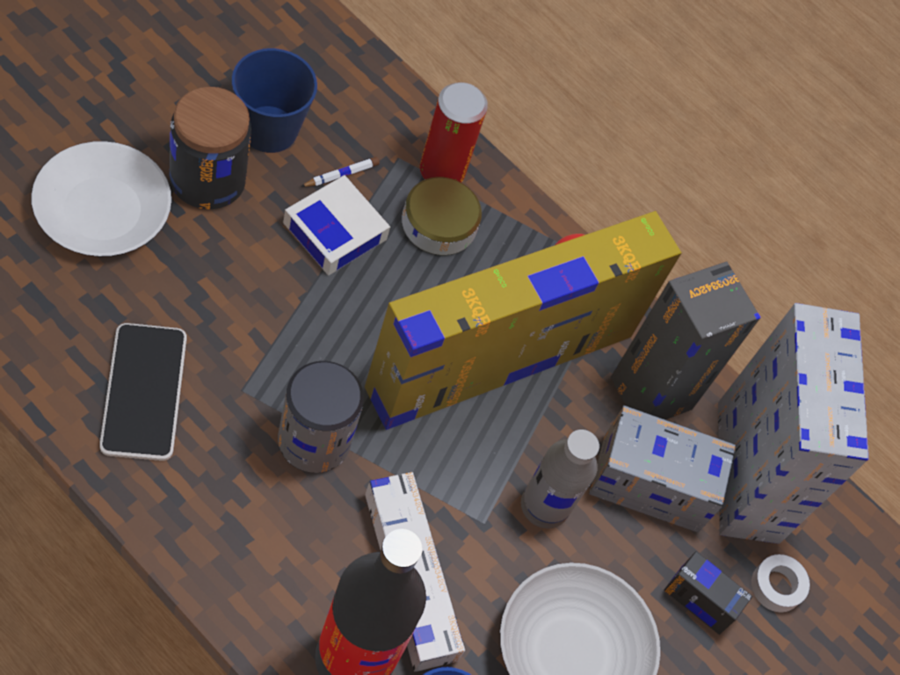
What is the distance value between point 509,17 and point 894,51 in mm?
747

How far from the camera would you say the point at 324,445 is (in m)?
1.427

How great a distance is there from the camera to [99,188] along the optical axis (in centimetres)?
159.7

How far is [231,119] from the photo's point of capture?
1.530 metres

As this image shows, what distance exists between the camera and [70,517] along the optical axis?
210.4 cm

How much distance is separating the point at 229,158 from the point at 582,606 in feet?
1.900

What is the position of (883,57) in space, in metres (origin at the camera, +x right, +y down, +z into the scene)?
(0.819, -0.528, 2.806)

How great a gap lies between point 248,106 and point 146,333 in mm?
267

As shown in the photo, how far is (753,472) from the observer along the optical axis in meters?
1.463

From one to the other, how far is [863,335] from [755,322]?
1139mm

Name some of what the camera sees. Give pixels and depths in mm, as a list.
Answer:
- bottle [561, 480]: 1412 mm
- box [336, 225]: 1599 mm

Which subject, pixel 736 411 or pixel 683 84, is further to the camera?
pixel 683 84

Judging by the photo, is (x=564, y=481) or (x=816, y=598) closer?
(x=564, y=481)

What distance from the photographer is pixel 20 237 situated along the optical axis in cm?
155.7

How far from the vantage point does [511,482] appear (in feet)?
5.000

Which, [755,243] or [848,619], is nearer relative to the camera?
[848,619]

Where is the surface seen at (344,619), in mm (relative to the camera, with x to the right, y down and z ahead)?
(-88, 234, 1236)

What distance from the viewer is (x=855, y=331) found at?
4.652 ft
